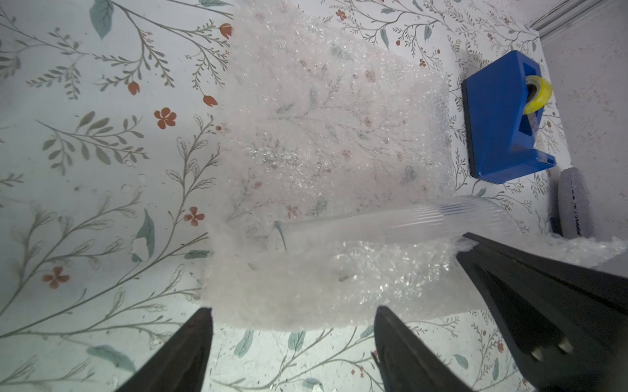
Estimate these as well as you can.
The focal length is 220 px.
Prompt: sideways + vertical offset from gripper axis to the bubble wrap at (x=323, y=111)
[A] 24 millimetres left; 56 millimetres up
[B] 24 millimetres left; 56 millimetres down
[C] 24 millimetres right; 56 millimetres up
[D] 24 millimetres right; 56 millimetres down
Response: C

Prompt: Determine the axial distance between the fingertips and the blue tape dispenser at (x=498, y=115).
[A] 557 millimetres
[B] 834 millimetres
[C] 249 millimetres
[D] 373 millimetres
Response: C

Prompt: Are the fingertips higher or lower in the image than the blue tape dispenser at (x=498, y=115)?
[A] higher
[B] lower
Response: B

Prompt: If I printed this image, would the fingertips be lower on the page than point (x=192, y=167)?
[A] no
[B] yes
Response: B

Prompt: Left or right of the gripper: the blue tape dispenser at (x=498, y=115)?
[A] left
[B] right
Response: B

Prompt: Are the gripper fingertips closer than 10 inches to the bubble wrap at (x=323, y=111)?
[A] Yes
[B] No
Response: A

